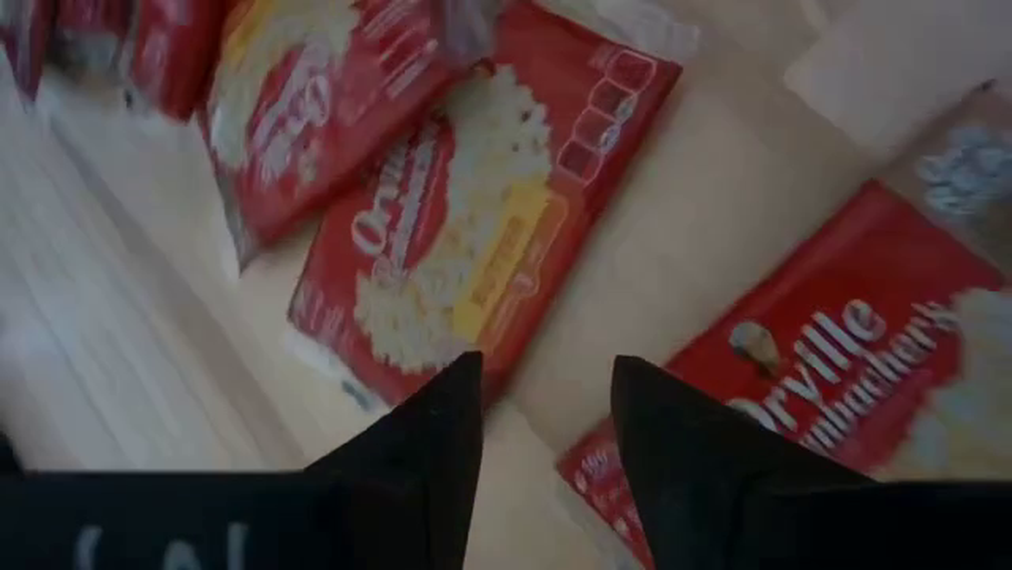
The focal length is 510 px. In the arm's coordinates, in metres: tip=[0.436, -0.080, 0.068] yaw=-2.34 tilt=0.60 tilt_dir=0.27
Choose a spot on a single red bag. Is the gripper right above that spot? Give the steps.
Single red bag: pixel (473, 238)
Where the gripper would land: (647, 337)
Error right in the image ≈ -0.059 m
Error up in the image ≈ 0.033 m
Image right, in the arm's axes = (cos(yaw), sin(yaw)) = (cos(-2.34), sin(-2.34)) = (-0.696, -0.718)
Image up, in the arm's axes = (-sin(yaw), cos(yaw)) = (0.718, -0.696)
Move = error right · image right + error up · image up = -0.059 · (-0.696, -0.718) + 0.033 · (0.718, -0.696) = (0.065, 0.019) m
Target = tip + move = (0.436, -0.080) + (0.065, 0.019) = (0.501, -0.061) m
Length of the move = √(0.065² + 0.019²) = 0.068 m
Lined up (within 0.02 m)? 0.068 ≥ 0.02, so no
